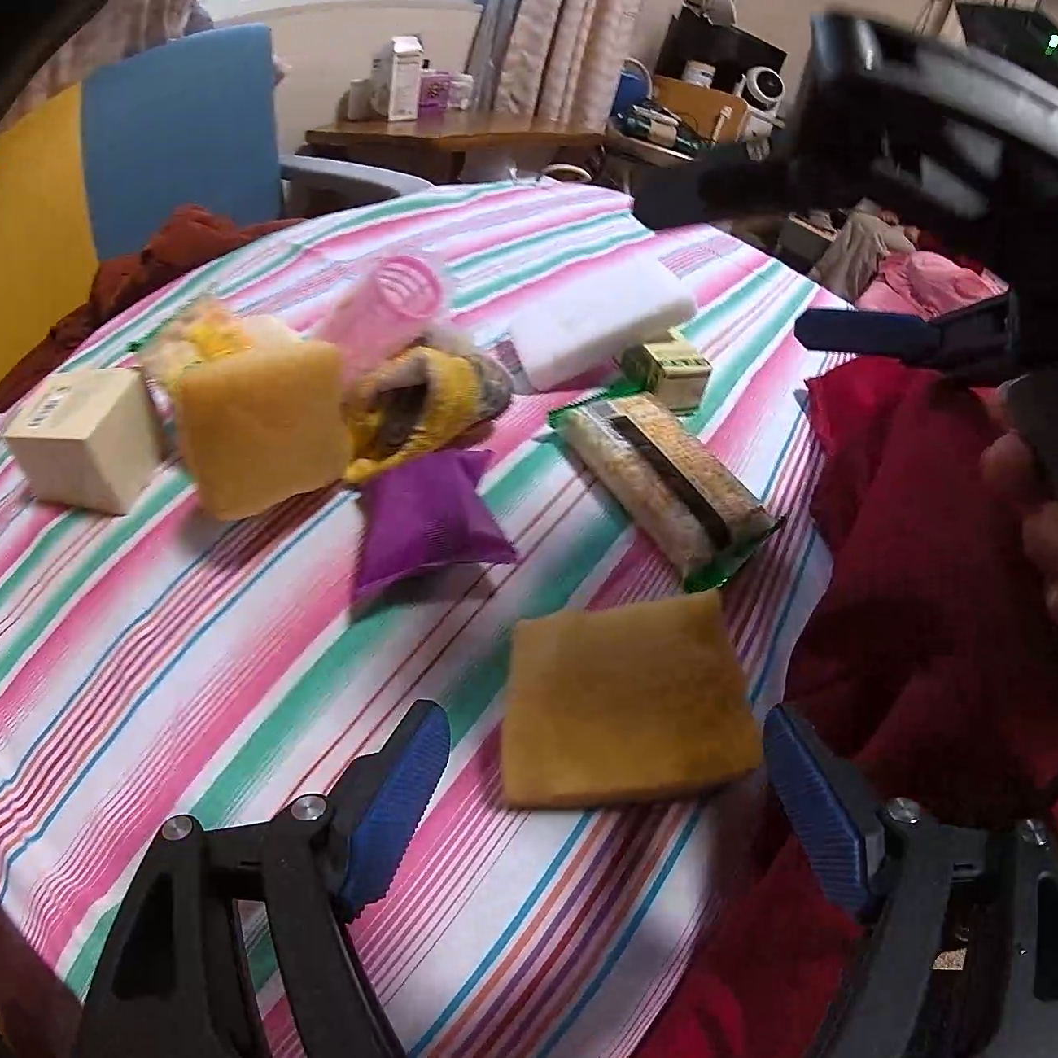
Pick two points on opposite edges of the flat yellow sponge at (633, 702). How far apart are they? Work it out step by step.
Actual size ≈ 7.3 cm
Edge pixels: (502, 720), (747, 688)
Apparent size = √((747 - 502)² + (720 - 688)²) = 247 px
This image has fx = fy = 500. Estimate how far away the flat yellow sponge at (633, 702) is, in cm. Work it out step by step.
Depth = focal length · actual size / apparent size = 500 · 7.3 / 247 = 14.8 cm
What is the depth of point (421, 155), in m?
0.631
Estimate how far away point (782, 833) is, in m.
0.146
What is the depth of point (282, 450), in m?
0.146
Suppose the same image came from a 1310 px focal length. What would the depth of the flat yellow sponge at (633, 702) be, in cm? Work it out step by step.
Depth = focal length · actual size / apparent size = 1310 · 7.3 / 247 = 38.7 cm
